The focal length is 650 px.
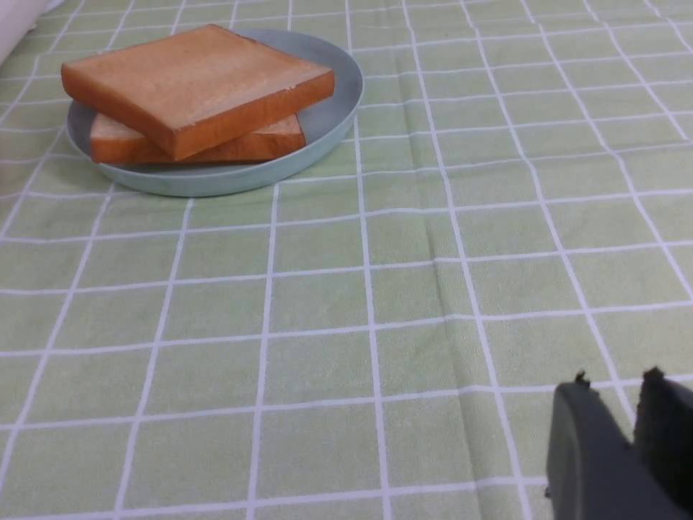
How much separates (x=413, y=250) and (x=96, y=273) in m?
0.160

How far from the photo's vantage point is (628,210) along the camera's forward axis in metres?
0.333

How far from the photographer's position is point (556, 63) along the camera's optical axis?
0.454m

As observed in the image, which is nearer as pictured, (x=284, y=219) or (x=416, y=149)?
(x=284, y=219)

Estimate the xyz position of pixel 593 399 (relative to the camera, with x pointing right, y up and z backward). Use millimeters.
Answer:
(38, -21, -100)

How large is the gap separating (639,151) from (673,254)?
87 mm

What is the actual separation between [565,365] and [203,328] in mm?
158

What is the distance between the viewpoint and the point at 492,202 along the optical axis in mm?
347

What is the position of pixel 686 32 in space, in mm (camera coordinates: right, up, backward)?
(245, 164, -471)

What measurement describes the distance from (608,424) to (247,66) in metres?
0.353

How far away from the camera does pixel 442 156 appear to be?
0.383 metres

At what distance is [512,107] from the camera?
0.416 meters

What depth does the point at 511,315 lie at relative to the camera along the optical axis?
287 mm

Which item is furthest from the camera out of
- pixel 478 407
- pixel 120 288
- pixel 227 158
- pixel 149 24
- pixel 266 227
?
pixel 149 24

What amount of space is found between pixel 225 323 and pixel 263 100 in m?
0.139

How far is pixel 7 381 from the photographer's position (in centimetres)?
28.5

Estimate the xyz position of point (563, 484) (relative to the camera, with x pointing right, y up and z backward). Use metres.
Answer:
(0.027, -0.028, -0.080)

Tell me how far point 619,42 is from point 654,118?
0.104 metres

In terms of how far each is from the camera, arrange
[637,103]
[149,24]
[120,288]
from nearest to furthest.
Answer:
[120,288]
[637,103]
[149,24]

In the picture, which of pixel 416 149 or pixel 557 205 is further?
pixel 416 149

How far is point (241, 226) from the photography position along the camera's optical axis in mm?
351

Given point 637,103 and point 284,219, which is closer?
point 284,219

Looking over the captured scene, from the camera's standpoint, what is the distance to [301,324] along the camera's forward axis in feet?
0.966
